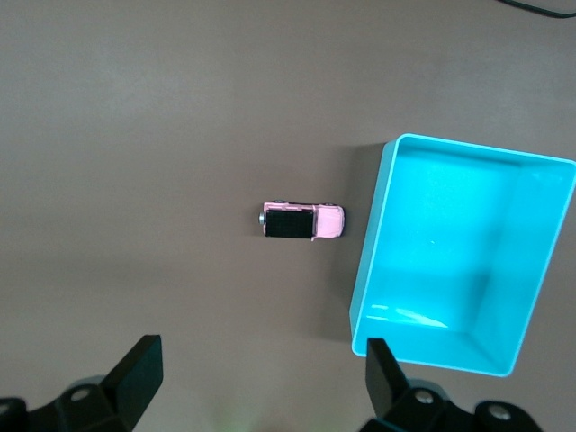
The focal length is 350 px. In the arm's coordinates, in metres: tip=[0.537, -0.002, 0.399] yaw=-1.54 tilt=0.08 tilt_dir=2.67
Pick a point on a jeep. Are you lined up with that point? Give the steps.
Jeep: pixel (301, 221)
Spot straight below the gripper: (289, 213)
Offset right in the image ≈ 0.017 m
Offset up in the image ≈ -0.014 m
Image right, in the arm's axes = (cos(yaw), sin(yaw)) = (cos(-1.54), sin(-1.54)) = (0.031, -1.000)
Image up, in the arm's axes = (-sin(yaw), cos(yaw)) = (1.000, 0.031)
Move = offset right * image right + offset up * image up = 0.017 * (0.031, -1.000) + (-0.014) * (1.000, 0.031) = (-0.013, -0.017) m
Goal = tip + move = (0.537, -0.002) + (-0.013, -0.017) = (0.524, -0.019) m
Distance to move = sqrt((-0.013)^2 + (-0.017)^2) = 0.021 m
Lined up (within 0.02 m)? 0.021 >= 0.02, so no
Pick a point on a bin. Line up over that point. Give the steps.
Bin: pixel (368, 261)
Spot straight below the gripper: (289, 213)
Offset right in the image ≈ 0.107 m
Offset up in the image ≈ -0.059 m
Image right, in the arm's axes = (cos(yaw), sin(yaw)) = (cos(-1.54), sin(-1.54)) = (0.031, -1.000)
Image up, in the arm's axes = (-sin(yaw), cos(yaw)) = (1.000, 0.031)
Move = offset right * image right + offset up * image up = 0.107 * (0.031, -1.000) + (-0.059) * (1.000, 0.031) = (-0.056, -0.109) m
Goal = tip + move = (0.537, -0.002) + (-0.056, -0.109) = (0.481, -0.111) m
Distance to move = sqrt((-0.056)^2 + (-0.109)^2) = 0.123 m
Already lined up (within 0.02 m)? 0.123 >= 0.02, so no
